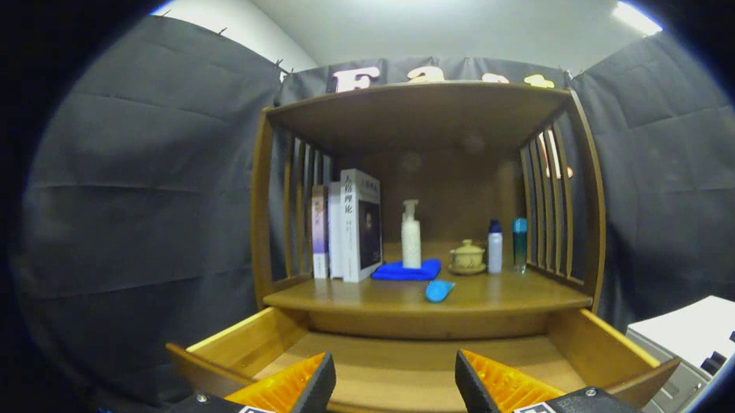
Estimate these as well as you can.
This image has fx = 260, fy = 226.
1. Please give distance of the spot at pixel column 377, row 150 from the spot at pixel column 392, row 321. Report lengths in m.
About 0.500 meters.
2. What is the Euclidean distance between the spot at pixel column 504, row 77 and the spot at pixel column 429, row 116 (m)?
About 1.185 meters.
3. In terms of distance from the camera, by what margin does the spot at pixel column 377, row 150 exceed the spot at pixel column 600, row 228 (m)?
About 0.459 meters.
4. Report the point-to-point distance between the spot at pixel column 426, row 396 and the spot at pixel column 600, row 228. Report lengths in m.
About 0.344 meters.
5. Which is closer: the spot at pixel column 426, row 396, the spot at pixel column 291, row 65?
The spot at pixel column 426, row 396.
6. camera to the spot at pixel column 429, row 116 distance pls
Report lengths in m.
About 0.463 meters.
